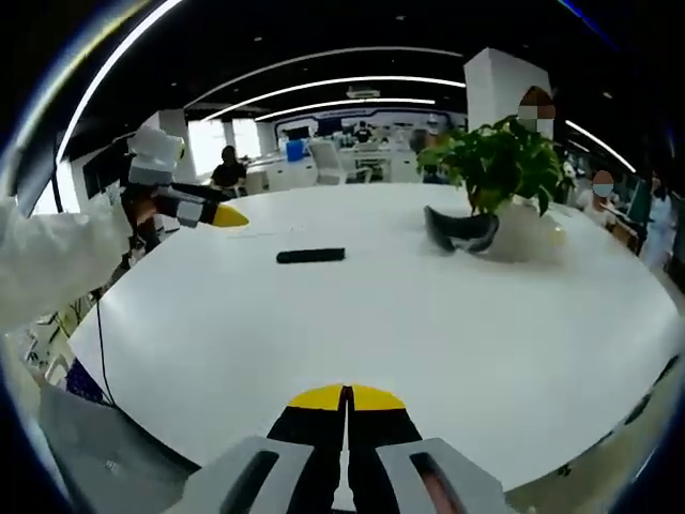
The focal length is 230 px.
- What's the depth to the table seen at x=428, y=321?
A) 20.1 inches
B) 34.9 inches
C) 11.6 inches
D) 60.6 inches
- C) 11.6 inches
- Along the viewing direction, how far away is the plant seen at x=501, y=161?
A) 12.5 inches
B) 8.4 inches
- A) 12.5 inches
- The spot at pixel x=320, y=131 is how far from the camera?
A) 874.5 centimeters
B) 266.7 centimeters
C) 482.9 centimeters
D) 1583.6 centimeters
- C) 482.9 centimeters
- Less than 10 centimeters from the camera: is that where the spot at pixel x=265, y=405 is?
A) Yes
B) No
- B) No
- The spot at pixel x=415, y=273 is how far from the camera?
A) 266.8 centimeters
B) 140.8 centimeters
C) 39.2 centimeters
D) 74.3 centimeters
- C) 39.2 centimeters
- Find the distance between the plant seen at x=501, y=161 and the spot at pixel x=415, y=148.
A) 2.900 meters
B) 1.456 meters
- A) 2.900 meters
